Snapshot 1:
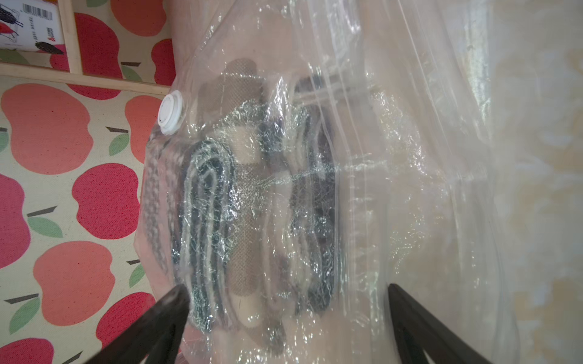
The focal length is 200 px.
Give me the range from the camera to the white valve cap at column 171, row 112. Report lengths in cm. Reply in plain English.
The white valve cap at column 171, row 112 has a depth from the camera of 21.5 cm.

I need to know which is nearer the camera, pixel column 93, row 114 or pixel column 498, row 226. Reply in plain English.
Looking at pixel column 93, row 114 and pixel column 498, row 226, what sits nearer the lens is pixel column 498, row 226.

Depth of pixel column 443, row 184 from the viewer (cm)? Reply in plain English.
Pixel column 443, row 184 has a depth from the camera of 16.3 cm.

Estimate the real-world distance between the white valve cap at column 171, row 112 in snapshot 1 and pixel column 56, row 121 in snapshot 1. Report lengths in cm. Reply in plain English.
distance from the white valve cap at column 171, row 112 in snapshot 1 to pixel column 56, row 121 in snapshot 1 is roughly 47.6 cm

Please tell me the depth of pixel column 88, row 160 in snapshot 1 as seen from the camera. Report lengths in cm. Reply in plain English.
Pixel column 88, row 160 in snapshot 1 sits 49.7 cm from the camera.

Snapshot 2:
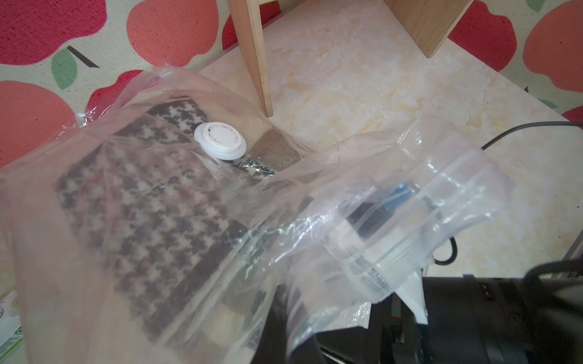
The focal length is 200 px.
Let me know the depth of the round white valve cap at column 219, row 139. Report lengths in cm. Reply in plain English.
Along the camera's viewing axis, the round white valve cap at column 219, row 139 is 27.4 cm out.

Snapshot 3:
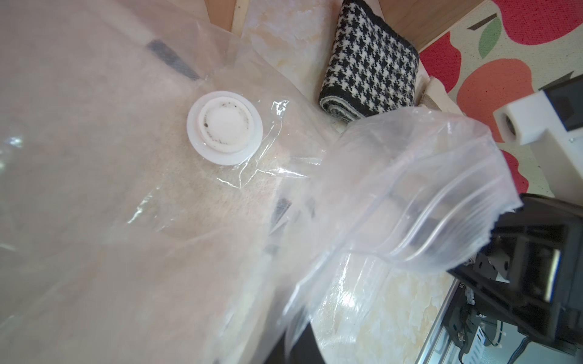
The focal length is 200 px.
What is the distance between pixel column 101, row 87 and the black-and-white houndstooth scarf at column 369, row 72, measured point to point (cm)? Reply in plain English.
The distance of pixel column 101, row 87 from the black-and-white houndstooth scarf at column 369, row 72 is about 35.0 cm.

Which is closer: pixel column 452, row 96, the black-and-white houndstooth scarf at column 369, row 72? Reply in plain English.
When pixel column 452, row 96 and the black-and-white houndstooth scarf at column 369, row 72 are compared by distance to the camera, the closer is the black-and-white houndstooth scarf at column 369, row 72.

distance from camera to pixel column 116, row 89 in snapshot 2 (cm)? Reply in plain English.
The range from the camera to pixel column 116, row 89 in snapshot 2 is 40.6 cm.

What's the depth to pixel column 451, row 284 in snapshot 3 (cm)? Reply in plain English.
The distance between the lens and pixel column 451, row 284 in snapshot 3 is 39.0 cm.

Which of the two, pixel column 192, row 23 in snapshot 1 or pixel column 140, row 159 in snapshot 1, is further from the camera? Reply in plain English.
Of pixel column 192, row 23 in snapshot 1 and pixel column 140, row 159 in snapshot 1, the camera is farther from pixel column 140, row 159 in snapshot 1.

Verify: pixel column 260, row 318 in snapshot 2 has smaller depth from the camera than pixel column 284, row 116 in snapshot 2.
yep

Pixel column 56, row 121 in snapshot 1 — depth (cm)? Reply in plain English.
The camera is separated from pixel column 56, row 121 in snapshot 1 by 46.1 cm.

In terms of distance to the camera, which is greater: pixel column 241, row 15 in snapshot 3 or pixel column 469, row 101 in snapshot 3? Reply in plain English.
Between pixel column 241, row 15 in snapshot 3 and pixel column 469, row 101 in snapshot 3, the one lying at greater depth is pixel column 469, row 101 in snapshot 3.

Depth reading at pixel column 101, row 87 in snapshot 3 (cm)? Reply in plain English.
Pixel column 101, row 87 in snapshot 3 appears at a camera distance of 20.7 cm.

